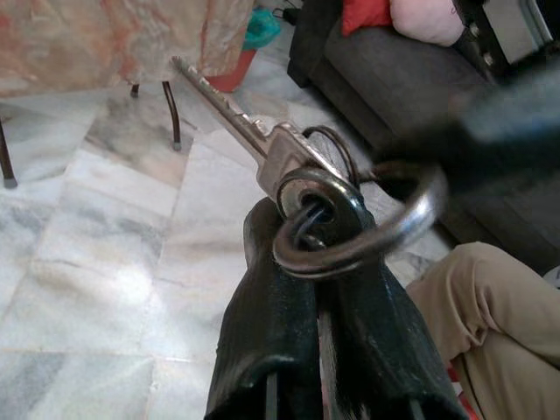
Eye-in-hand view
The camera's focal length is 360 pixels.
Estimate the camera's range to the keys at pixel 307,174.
73 millimeters.
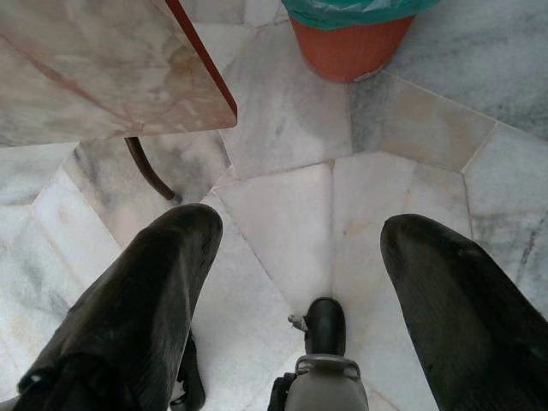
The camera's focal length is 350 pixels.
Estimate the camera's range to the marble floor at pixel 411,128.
656 millimeters.
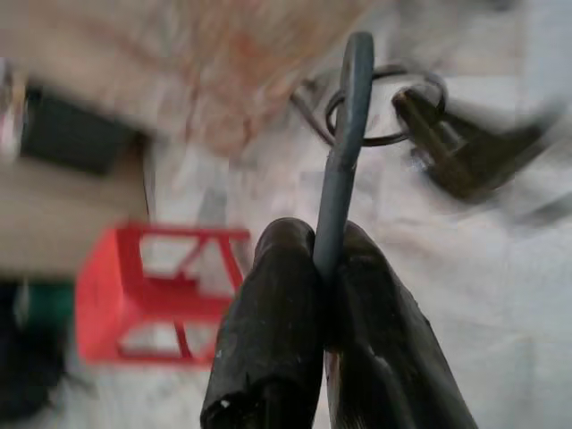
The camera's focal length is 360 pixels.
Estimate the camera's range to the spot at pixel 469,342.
681 millimeters.
